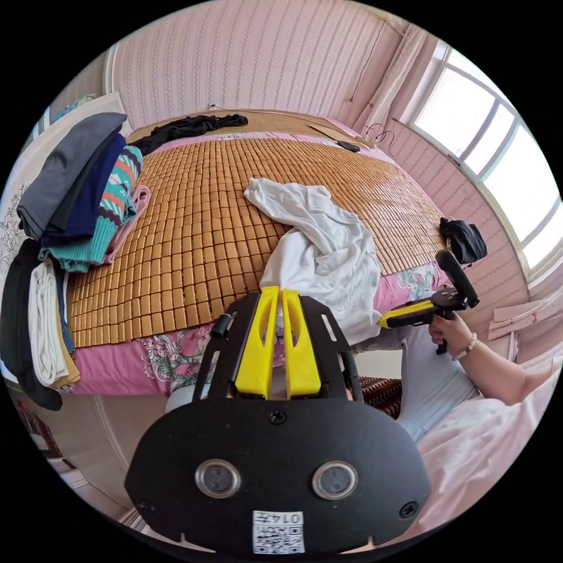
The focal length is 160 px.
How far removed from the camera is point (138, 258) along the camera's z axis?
29.1 cm

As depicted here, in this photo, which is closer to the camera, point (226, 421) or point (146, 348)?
point (226, 421)

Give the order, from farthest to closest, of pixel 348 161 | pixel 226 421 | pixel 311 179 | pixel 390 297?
pixel 348 161 → pixel 311 179 → pixel 390 297 → pixel 226 421

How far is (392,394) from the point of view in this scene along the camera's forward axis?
34.5cm

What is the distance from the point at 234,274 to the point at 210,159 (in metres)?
0.53

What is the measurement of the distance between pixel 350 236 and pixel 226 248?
0.34 metres

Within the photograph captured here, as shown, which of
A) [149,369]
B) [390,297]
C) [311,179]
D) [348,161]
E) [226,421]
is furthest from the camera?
[348,161]

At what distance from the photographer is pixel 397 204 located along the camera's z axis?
24.55 inches

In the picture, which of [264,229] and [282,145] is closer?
[264,229]

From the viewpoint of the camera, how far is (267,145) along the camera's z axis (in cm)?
62.9

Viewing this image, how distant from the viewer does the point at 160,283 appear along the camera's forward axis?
28.8 centimetres

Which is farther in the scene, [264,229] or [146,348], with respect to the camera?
[264,229]

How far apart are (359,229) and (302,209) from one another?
179mm

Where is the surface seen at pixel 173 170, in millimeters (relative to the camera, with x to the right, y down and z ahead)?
(-417, -437, 444)

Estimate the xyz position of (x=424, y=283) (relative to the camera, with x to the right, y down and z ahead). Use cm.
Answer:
(49.0, -1.0, 45.2)

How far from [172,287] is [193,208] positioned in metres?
0.23

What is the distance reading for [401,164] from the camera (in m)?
1.32

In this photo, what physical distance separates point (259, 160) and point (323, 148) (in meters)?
0.48

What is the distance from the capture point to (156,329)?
0.820 ft

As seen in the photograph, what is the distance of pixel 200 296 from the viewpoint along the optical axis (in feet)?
0.96

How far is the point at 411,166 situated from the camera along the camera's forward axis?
121.9 cm

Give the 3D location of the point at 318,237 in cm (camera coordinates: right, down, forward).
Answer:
(7.6, -11.0, 35.5)

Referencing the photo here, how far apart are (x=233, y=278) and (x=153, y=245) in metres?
0.23
